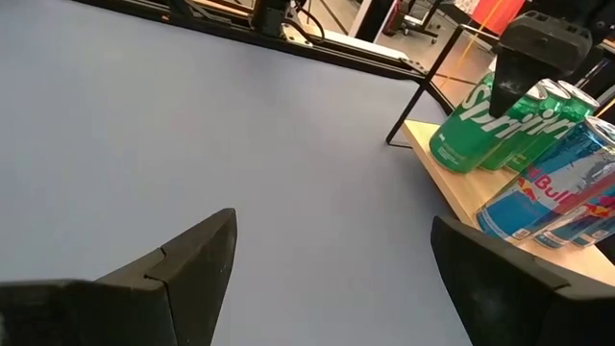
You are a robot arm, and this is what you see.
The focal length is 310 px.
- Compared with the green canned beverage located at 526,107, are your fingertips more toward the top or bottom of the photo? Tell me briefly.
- The fingertips are nearer the bottom of the photo than the green canned beverage located at 526,107.
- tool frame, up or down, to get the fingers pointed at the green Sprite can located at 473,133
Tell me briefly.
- It's down.
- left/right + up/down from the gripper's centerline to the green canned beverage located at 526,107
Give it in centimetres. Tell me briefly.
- Shift it 21.0 cm to the right and 0.9 cm up.
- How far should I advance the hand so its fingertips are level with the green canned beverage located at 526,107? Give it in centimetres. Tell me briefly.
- Close to 22.8 cm.
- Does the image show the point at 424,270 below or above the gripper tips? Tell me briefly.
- The point at 424,270 appears below the gripper tips in the image.
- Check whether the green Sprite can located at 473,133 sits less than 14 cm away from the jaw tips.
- Nope.
